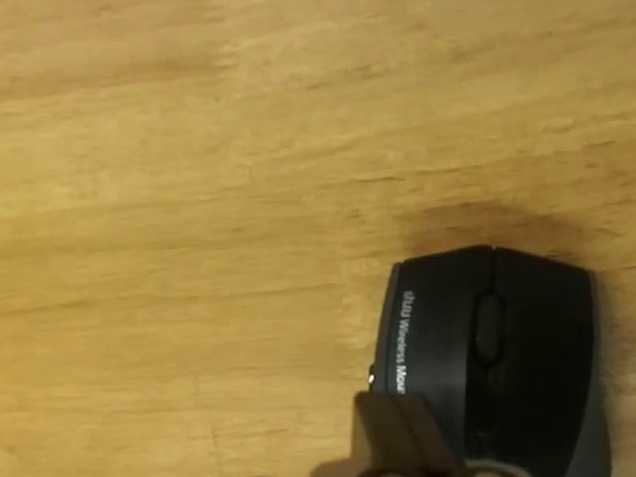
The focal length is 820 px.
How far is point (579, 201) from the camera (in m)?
0.224
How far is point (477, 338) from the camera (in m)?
0.213
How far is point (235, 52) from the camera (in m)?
0.235
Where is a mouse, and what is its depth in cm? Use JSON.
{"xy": [532, 329], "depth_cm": 21.6}
